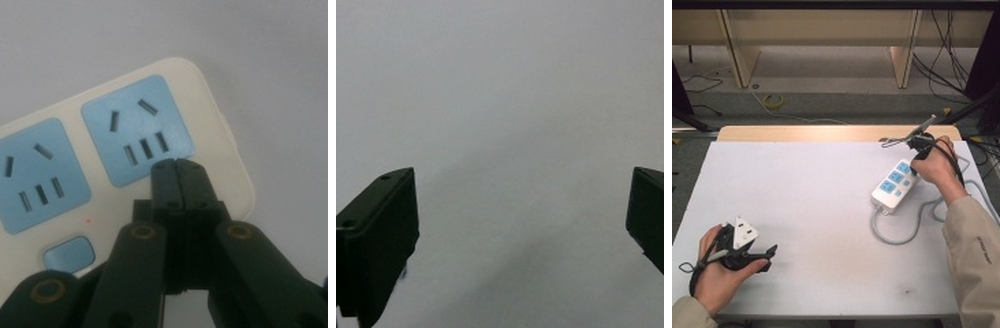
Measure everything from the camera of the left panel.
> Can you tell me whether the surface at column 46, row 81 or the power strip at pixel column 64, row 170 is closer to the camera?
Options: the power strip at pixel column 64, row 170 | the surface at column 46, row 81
the power strip at pixel column 64, row 170
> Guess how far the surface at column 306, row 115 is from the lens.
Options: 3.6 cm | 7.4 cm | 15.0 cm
15.0 cm
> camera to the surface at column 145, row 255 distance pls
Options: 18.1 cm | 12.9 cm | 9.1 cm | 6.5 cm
6.5 cm
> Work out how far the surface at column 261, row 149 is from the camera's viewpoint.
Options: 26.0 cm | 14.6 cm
14.6 cm
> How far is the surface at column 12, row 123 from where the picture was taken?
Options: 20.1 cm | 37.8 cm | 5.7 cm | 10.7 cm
10.7 cm
